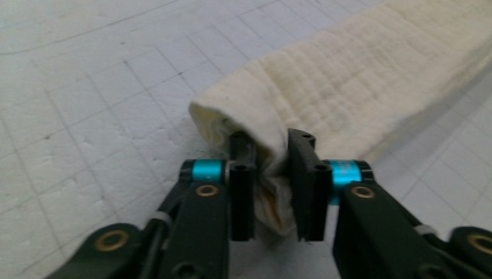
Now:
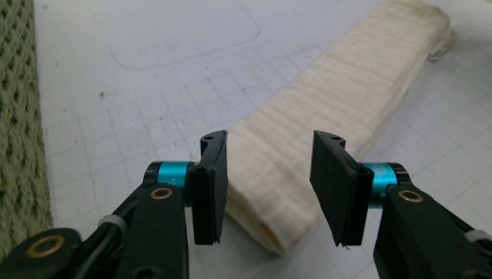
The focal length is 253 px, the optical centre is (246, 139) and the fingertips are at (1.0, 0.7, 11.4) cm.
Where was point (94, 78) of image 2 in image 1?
out of view
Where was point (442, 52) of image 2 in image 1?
out of view
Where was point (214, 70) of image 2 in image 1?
[133, 46]
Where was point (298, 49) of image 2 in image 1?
[254, 5]
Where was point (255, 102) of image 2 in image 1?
[199, 91]
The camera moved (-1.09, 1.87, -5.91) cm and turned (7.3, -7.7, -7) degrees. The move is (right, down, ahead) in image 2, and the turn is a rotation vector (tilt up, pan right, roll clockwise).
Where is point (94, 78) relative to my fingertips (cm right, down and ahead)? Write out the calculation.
Same point in image 1: out of view, so can't triangulate
Depth by eye ≈ 19.7 cm
Right of the camera = (x − centre x) × depth / focal length = (94 − 246) × 19.7 / 253 = -11.8 cm
Down from the camera = (y − centre y) × depth / focal length = (78 − 139) × 19.7 / 253 = -4.7 cm
Offset = (right, down, depth) − fingertips = (-11.8, -4.7, 19.7) − (1.0, 0.7, 11.4) = (-12.8, -5.4, 8.3) cm
Would the fingertips close on that exact spot? no
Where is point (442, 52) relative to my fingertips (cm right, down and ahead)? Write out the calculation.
Same point in image 1: out of view, so can't triangulate
Depth by eye ≈ 26.0 cm
Right of the camera ≈ 20.5 cm
Down from the camera ≈ -9.0 cm
Offset = (right, down, depth) − fingertips = (20.5, -9.0, 26.0) − (1.0, 0.7, 11.4) = (19.5, -9.7, 14.6) cm
Would the fingertips close on that exact spot? no
